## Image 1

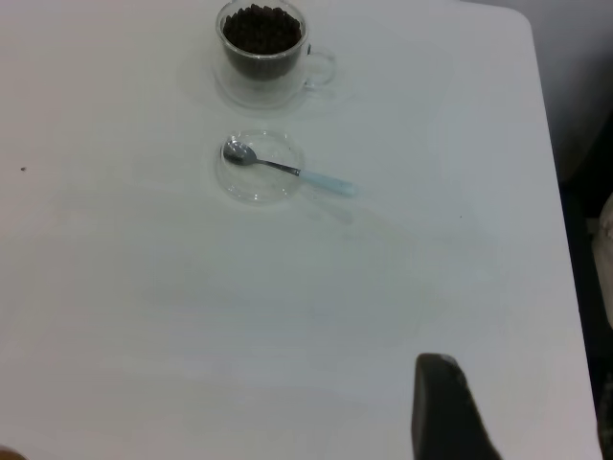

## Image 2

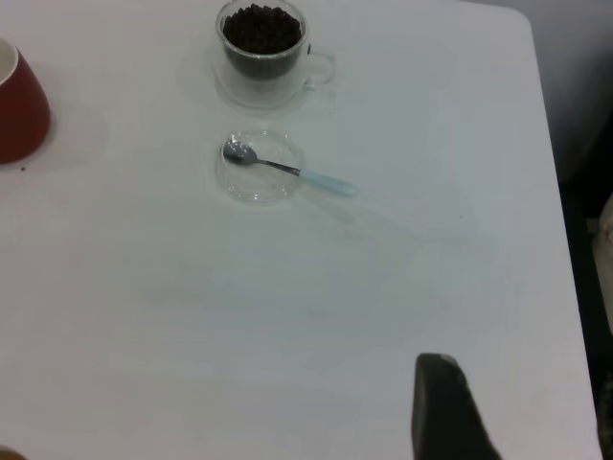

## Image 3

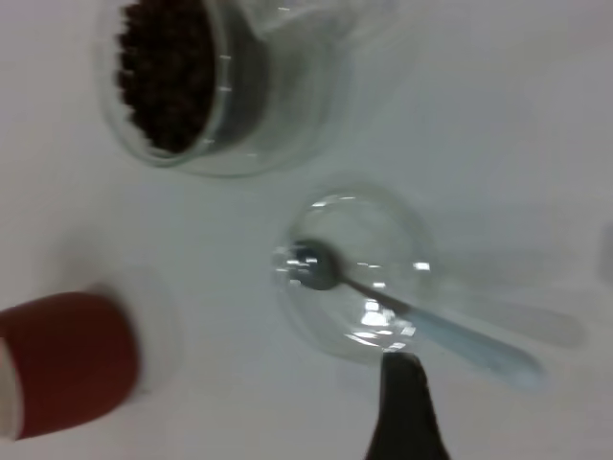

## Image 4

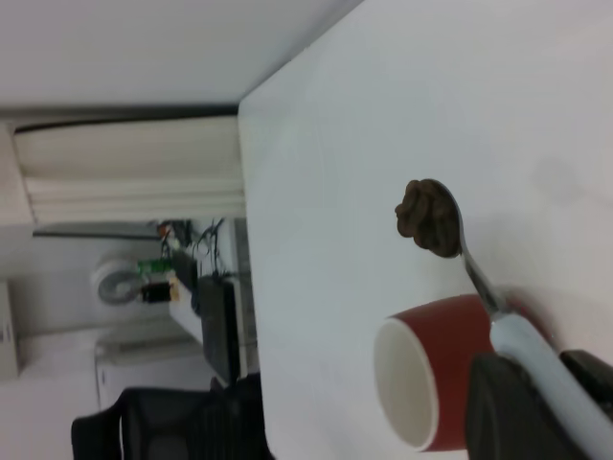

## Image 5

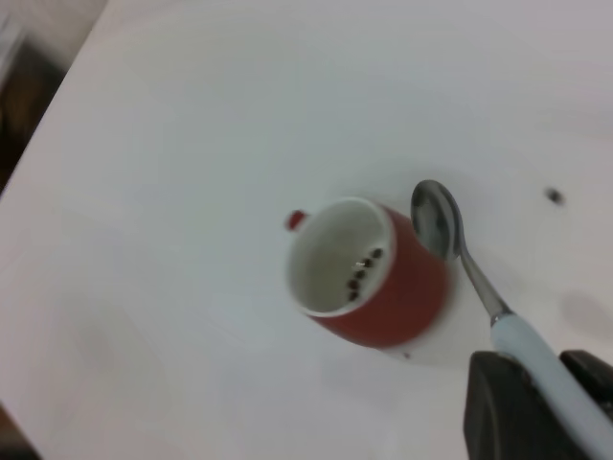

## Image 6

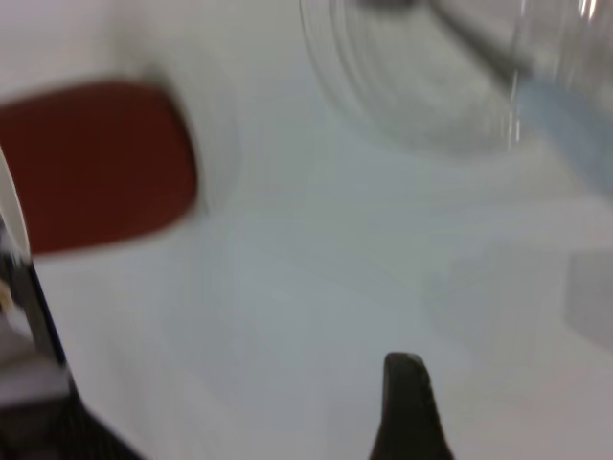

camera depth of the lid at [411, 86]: 17.7 centimeters
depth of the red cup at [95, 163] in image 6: 27.8 centimeters
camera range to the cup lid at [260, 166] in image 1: 56.8 centimeters
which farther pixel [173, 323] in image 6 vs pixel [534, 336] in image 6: Pixel [173, 323] in image 6
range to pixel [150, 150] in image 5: 67.1 centimeters
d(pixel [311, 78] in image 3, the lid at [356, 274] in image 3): 10.3 centimeters
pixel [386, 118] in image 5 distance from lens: 49.0 centimeters
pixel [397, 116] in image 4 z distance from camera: 48.4 centimeters
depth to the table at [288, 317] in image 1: 49.3 centimeters
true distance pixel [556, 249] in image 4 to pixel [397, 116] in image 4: 19.2 centimeters
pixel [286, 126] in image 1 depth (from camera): 59.6 centimeters
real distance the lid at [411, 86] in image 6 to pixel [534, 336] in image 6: 8.2 centimeters
